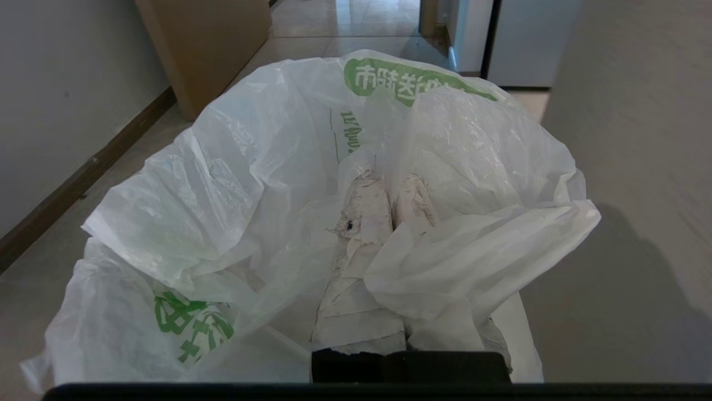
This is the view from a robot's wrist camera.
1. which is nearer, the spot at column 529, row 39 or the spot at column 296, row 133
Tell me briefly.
The spot at column 296, row 133 sits closer.
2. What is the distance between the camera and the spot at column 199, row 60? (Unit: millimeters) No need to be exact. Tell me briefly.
Its depth is about 1524 millimetres.
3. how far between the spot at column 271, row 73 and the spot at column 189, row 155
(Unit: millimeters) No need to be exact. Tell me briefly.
They're about 68 millimetres apart.
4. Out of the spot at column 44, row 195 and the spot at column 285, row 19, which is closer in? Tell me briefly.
Pretty sure it's the spot at column 44, row 195.
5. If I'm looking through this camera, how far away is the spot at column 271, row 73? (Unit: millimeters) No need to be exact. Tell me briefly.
I'd say 205 millimetres.
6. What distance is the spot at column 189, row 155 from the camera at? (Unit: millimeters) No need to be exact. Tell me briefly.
213 millimetres from the camera.
